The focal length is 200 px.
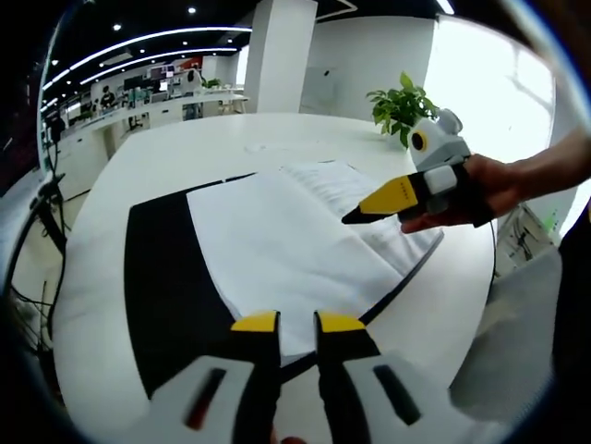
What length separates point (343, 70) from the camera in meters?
2.313

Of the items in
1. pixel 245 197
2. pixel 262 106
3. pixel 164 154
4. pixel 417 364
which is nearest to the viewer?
pixel 417 364

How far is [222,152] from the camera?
443 mm

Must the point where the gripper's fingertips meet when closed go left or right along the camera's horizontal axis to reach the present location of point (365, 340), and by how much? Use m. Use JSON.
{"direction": "right", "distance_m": 0.029}

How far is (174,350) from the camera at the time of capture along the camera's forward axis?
0.385 feet

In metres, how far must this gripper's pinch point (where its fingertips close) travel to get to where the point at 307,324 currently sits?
0.056

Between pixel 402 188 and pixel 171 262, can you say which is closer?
pixel 402 188

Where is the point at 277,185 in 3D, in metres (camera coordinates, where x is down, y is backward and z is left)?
(-0.064, -0.330, 0.035)

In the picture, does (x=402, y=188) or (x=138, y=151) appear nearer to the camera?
(x=402, y=188)

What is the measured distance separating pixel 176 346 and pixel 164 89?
4.924 m

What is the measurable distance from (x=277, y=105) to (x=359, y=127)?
6.586ft

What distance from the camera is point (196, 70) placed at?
9.311 feet

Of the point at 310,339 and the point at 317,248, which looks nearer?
the point at 310,339

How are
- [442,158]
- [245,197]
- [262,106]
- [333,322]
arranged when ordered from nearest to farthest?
[333,322] < [442,158] < [245,197] < [262,106]

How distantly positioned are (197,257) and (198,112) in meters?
4.700

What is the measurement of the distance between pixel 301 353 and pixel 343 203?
23.2cm

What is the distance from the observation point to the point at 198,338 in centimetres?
13.3

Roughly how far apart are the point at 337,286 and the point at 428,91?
8.979ft

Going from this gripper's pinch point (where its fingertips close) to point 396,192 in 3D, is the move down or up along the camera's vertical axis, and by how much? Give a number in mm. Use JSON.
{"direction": "up", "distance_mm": 83}

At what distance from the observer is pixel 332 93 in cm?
265.8

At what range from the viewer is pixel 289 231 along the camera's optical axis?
248 millimetres

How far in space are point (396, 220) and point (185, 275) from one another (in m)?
0.314

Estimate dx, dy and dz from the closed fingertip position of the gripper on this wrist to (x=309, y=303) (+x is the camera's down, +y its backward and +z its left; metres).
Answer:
(0.020, -0.060, -0.008)

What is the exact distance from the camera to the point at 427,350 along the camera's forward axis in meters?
0.141

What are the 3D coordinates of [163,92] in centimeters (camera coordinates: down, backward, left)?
(-255.5, -247.5, 262.9)

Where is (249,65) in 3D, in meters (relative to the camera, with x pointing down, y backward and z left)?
(-2.367, -2.159, 0.726)

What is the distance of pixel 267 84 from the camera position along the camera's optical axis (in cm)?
221.0
